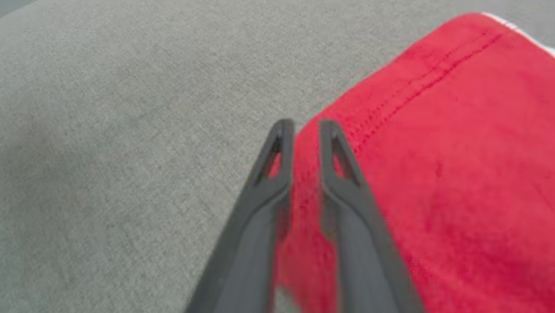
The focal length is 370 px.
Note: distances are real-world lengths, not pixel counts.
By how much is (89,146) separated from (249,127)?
93 millimetres

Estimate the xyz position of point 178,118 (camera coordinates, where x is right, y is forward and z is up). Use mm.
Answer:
(-56, 216, 23)

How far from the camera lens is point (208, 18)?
288mm

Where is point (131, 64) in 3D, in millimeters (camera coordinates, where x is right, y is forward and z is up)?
(-102, 263, 64)

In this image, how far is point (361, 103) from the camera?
4.95 inches

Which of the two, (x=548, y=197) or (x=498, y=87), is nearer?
(x=548, y=197)

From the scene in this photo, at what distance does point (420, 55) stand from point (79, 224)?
172 millimetres

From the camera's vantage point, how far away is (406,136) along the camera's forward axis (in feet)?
0.378

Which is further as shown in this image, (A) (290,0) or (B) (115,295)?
(A) (290,0)

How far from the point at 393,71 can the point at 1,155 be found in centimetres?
23.3

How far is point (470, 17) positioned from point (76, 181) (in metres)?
0.210

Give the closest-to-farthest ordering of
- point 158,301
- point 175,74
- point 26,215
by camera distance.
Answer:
point 158,301 < point 26,215 < point 175,74

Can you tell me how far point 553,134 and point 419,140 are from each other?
44mm

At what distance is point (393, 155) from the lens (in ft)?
0.369

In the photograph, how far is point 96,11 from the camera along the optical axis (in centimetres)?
33.9

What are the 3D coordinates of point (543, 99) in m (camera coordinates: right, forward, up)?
(0.094, 0.121, 0.019)

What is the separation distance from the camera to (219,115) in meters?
0.211

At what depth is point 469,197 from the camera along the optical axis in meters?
0.099

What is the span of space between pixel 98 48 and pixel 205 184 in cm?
17.7

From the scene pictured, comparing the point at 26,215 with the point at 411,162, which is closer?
the point at 411,162

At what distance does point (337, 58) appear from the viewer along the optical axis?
225mm

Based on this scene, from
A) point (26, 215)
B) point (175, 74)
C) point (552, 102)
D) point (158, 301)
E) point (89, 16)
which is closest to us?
point (552, 102)

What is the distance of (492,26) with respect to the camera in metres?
0.147
